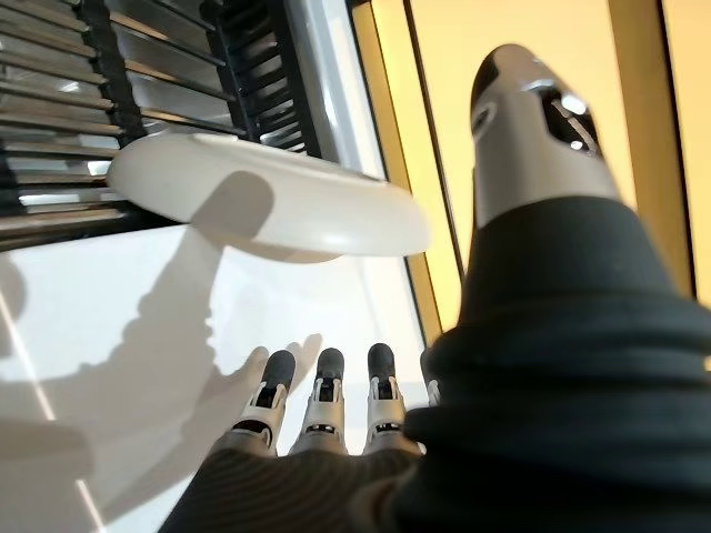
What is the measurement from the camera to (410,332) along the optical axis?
1.194 ft

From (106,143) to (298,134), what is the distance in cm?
14.7

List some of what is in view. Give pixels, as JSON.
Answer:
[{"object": "plate", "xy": [267, 205]}]

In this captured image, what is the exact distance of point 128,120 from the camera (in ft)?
0.708

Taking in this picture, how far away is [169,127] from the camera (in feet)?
0.804

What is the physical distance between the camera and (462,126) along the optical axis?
40.9cm

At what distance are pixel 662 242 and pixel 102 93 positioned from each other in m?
0.520

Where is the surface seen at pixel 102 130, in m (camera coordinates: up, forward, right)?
(0.085, 0.201, -0.148)

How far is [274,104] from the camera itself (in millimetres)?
301

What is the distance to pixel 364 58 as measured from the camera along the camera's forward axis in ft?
1.243

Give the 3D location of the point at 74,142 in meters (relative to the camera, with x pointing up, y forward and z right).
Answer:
(0.072, 0.186, -0.153)

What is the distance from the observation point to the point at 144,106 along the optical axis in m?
0.236

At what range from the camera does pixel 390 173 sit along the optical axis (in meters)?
0.413
